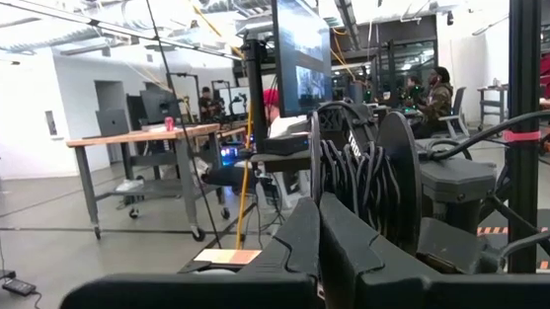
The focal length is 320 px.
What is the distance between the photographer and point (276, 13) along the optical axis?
37.23 inches

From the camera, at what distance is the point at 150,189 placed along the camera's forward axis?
3228mm

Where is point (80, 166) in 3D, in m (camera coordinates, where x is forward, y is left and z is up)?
(3.046, 1.806, -0.111)

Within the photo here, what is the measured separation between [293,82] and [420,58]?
5.115 metres

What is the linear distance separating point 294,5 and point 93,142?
245.2cm

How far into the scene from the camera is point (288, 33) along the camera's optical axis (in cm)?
102.2

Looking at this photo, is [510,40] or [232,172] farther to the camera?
[232,172]

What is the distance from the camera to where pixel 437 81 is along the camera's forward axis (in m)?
3.932

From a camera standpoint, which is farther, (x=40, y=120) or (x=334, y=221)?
(x=40, y=120)

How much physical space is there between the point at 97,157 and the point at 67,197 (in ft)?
2.335

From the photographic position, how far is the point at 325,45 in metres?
1.433

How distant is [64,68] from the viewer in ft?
17.105

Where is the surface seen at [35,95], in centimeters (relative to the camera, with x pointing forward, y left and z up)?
(519.2, 378.2, 93.5)

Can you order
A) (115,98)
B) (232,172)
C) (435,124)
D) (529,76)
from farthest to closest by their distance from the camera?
(115,98), (435,124), (232,172), (529,76)

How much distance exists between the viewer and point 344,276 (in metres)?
0.070

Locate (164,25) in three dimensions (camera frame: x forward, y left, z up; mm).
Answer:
(5204, 1767, 2075)

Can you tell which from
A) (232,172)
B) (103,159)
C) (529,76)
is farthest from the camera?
(103,159)

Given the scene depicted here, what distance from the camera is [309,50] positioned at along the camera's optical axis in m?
1.230

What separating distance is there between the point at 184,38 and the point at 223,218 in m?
3.585

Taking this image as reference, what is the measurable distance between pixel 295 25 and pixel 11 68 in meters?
5.836

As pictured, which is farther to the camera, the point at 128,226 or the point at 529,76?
the point at 128,226

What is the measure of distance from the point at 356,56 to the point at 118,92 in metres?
4.170

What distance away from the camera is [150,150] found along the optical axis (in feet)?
11.213
